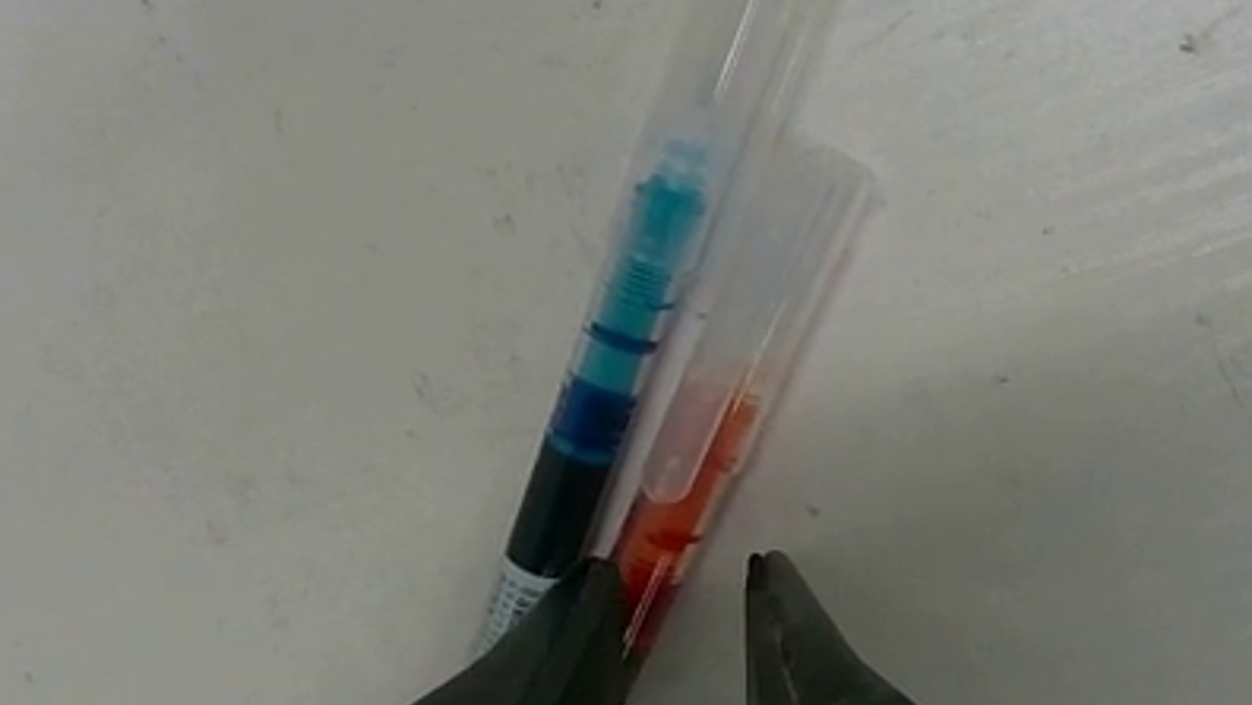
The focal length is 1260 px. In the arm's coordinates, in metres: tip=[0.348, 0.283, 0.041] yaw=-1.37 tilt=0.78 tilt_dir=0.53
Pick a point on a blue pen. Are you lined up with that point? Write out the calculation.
Blue pen: pixel (754, 33)
Where the gripper would land, going straight down: (711, 559)
Error right in the image ≈ 0.006 m
Error up in the image ≈ 0.064 m
Image right, in the arm's axes = (cos(yaw), sin(yaw)) = (cos(-1.37), sin(-1.37)) = (0.199, -0.980)
Image up, in the arm's axes = (-sin(yaw), cos(yaw)) = (0.980, 0.199)
Move = error right × image right + error up × image up = 0.006 × (0.199, -0.980) + 0.064 × (0.980, 0.199) = (0.064, 0.007) m
Target = tip + move = (0.348, 0.283) + (0.064, 0.007) = (0.412, 0.290) m
Distance to move = √(0.064² + 0.007²) = 0.064 m
Lined up (within 0.02 m)? 0.064 ≥ 0.02, so no
